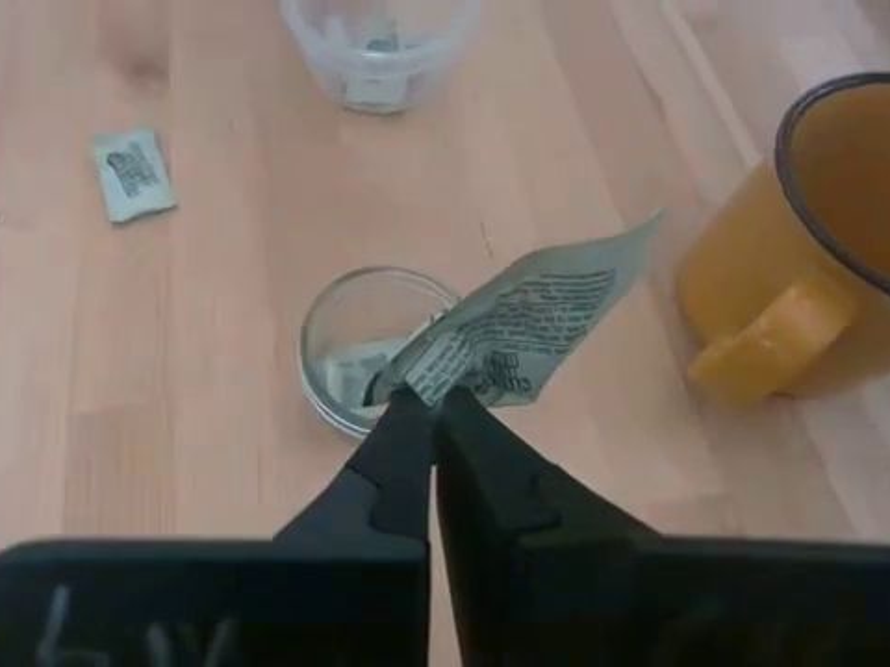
If you guide a person sharing the camera's view toward the amber mug by clock directions, with 12 straight ahead, is it closer to 9 o'clock or 3 o'clock?
3 o'clock.
To set a cup down right next to the amber mug, which side of the image should it go on, right or left?
Right.
To bring the camera into contact with one of the small pale green paper sachet located at <128, 160> or the amber mug, which needs less travel?
The amber mug.
If you swept your gaze across the photo from one side edge to the other, which edge, left or right, should you start from to reach the small pale green paper sachet located at <128, 160> as early as possible?
Left.
A horizontal line sweeps up the photo from the bottom edge. Which of the amber mug or the small pale green paper sachet located at <128, 160> does it touch first?
The amber mug.
Suppose the image is mirrored across its horizontal midline. Is the small pale green paper sachet located at <128, 160> then left or right of centre?
Left.
